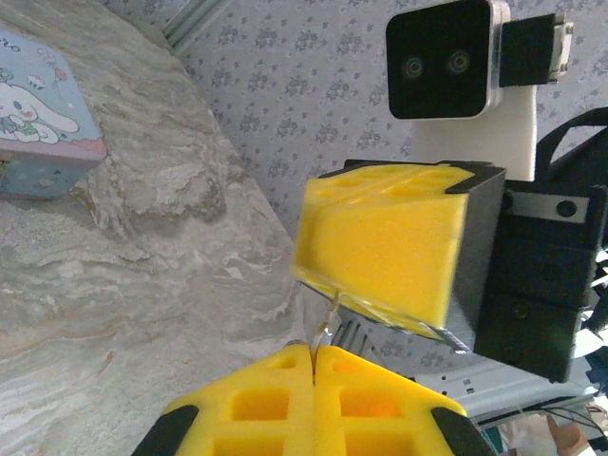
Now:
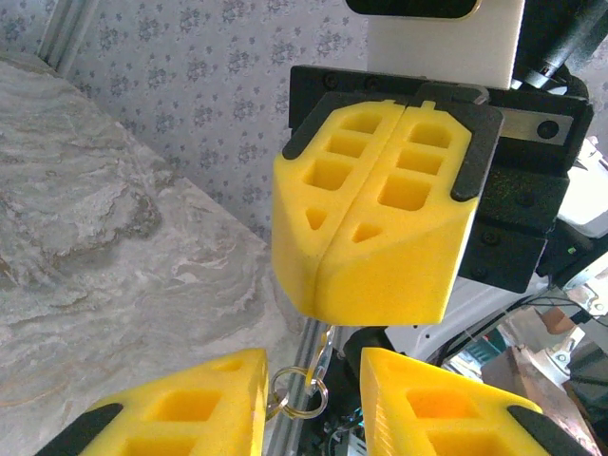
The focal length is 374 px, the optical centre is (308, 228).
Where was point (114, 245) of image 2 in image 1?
[182, 219]
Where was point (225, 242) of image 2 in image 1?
[273, 251]
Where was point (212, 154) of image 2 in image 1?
[283, 165]
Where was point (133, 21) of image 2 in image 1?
[255, 27]
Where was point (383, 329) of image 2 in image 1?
hidden
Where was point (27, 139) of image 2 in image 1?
[136, 100]
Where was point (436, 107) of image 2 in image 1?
moved
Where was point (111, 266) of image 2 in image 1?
[175, 238]
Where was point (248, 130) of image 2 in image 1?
[324, 154]
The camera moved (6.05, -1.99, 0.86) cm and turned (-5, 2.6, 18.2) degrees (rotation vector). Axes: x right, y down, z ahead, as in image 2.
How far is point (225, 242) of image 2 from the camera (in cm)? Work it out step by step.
Match in image 1: (273, 251)
Lens distortion: small
With the camera's turn undone = (273, 251) rotated by (5, -2.6, -18.2) degrees = (260, 231)
Disparity in x = 260 - 225 = 35 px
Pixels from centre = 260 - 308 = -48 px
Depth = (focal length * move right - pixels from centre * move ahead) / disparity = (374 * 6.05 - (-48) * 0.86) / 35 = (2262.7 - (-41.28)) / 35 = 2303.98 / 35 = 65.8 cm
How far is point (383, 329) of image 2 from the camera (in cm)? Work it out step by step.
Match in image 1: hidden, so can't triangulate
Depth ≈ 46.7 cm
